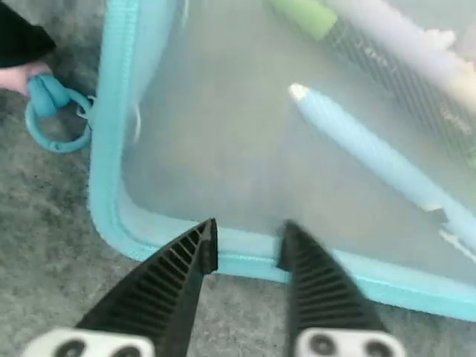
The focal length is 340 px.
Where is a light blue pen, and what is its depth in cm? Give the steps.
Location: (372, 160)
Edges: (377, 175), (396, 150)
Size in the image = sqrt((396 - 377)^2 + (175 - 150)^2) = 31 px
Physical size ≈ 1.3 cm
Depth = focal length * physical size / size in the image = 340 * 1.3 / 31 = 14.3 cm
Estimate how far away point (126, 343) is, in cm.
7.4
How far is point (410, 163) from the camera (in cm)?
14.2
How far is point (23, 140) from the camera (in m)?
0.134
